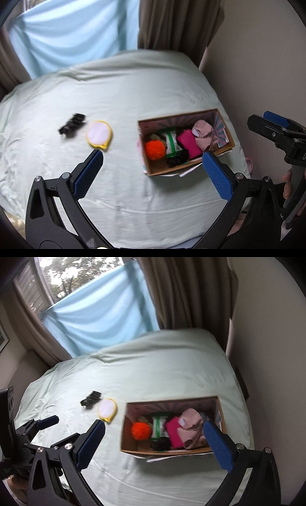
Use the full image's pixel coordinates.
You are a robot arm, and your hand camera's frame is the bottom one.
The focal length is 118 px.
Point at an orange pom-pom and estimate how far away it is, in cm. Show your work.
Pixel: (141, 431)
Endpoints: (131, 431), (152, 431)
Span in pixels = 152 − 131 = 21 px
Actual span ≈ 7.2 cm
Distance = focal length × actual span ÷ span in pixels = 118 × 7.2 ÷ 21 = 40.5 cm
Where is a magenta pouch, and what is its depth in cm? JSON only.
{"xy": [174, 434], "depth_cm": 34.4}
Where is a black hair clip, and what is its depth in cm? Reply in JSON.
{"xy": [91, 400], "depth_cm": 56.4}
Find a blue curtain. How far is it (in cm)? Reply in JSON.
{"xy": [99, 322], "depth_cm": 90.3}
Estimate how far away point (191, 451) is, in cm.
27.2
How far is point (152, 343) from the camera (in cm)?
68.1
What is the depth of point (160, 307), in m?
0.62
